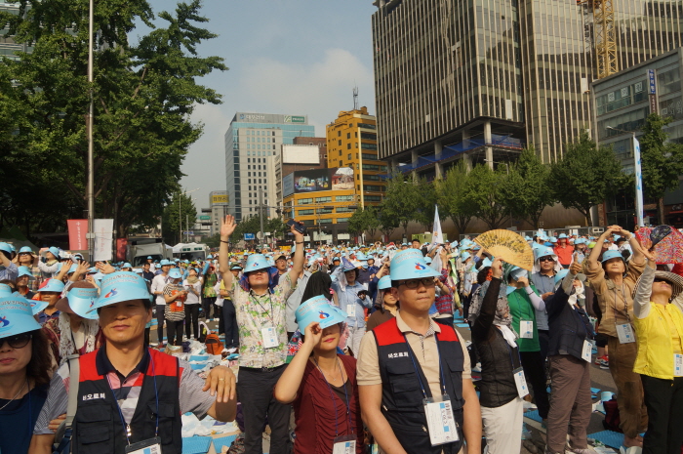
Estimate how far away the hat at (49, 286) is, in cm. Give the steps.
Edges: (38, 289), (62, 290)
Physical span ≈ 18.8 cm
Apparent span = √((62 - 38)² + (290 - 289)²) = 24 px
Focal length ≈ 510 px
Depth = focal length · physical span / apparent span = 510 · 18.8 / 24 = 399.5 cm
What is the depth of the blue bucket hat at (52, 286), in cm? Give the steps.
Edges: (38, 289), (62, 290)
Physical span ≈ 18.8 cm
Apparent span = √((62 - 38)² + (290 - 289)²) = 24 px
Depth = focal length · physical span / apparent span = 510 · 18.8 / 24 = 399.5 cm
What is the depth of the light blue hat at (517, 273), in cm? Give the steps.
Edges: (507, 273), (528, 273)
Physical span ≈ 19.5 cm
Apparent span = 528 - 507 = 21 px
Depth = focal length · physical span / apparent span = 510 · 19.5 / 21 = 473.6 cm
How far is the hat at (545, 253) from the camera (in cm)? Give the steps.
Edges: (534, 257), (556, 256)
Physical span ≈ 21.9 cm
Apparent span = √((556 - 534)² + (257 - 256)²) = 22 px
Depth = focal length · physical span / apparent span = 510 · 21.9 / 22 = 507.7 cm
